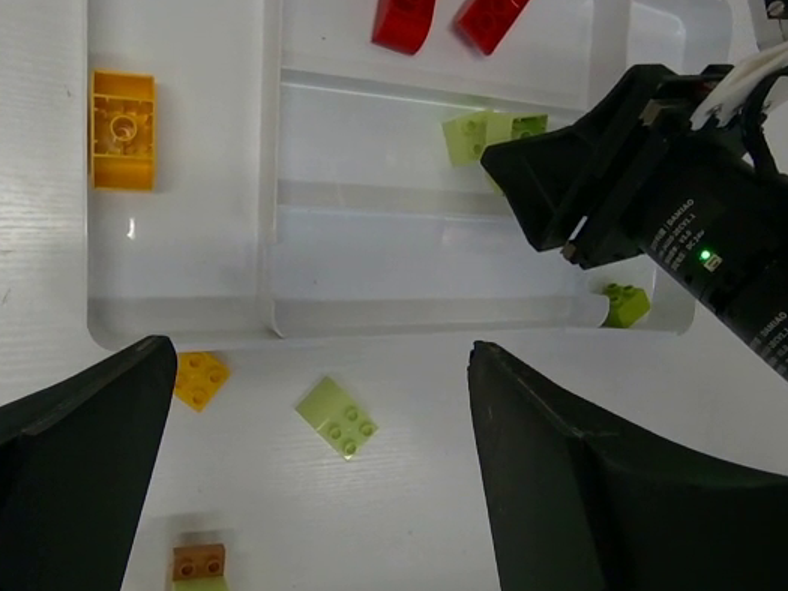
Operator: How wide is the light green lego located at (329, 408) where the fingers would close on it?
Robot: 3.1 centimeters
Operator: When you look at this photo, can you tell me which of the two, the orange lego located at (203, 374) or the light green brick located at (629, 302), is positioned farther away from the camera that took it?
Robot: the light green brick
